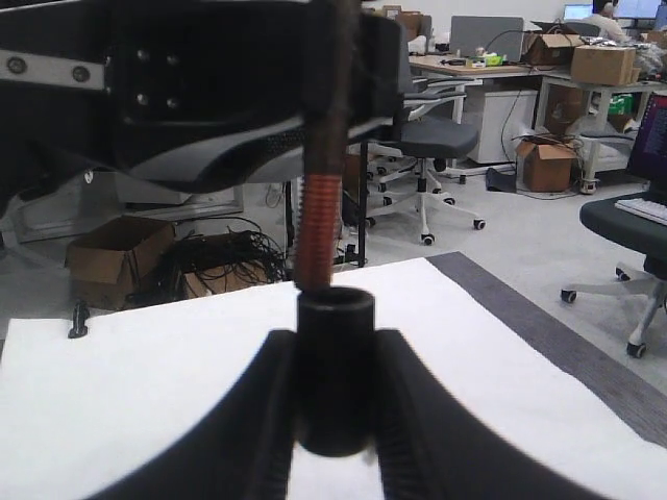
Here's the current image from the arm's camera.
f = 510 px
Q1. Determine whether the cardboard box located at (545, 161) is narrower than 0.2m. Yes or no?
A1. No

